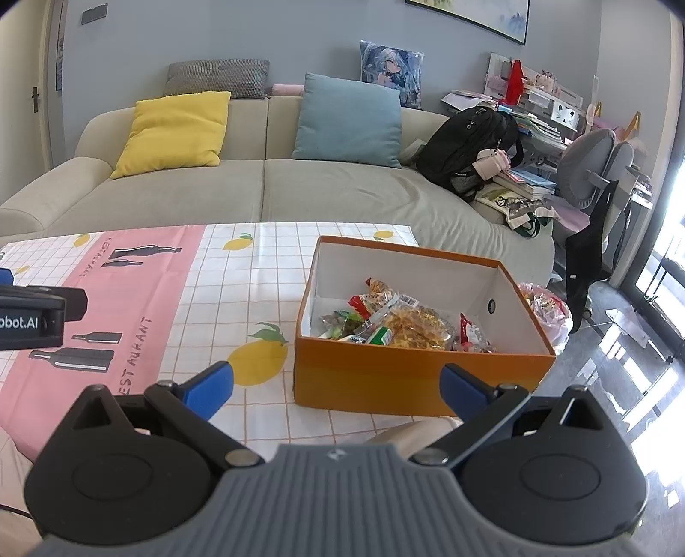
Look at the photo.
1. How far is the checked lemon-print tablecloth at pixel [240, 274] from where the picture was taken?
The distance from the camera to the checked lemon-print tablecloth at pixel [240, 274] comes out to 568 millimetres.
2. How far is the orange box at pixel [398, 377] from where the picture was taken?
The distance from the camera to the orange box at pixel [398, 377] comes out to 323 millimetres.
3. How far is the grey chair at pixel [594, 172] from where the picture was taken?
The distance from the camera to the grey chair at pixel [594, 172] comes out to 924 millimetres.
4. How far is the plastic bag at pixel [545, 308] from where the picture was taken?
The distance from the camera to the plastic bag at pixel [545, 308] comes out to 857 millimetres.
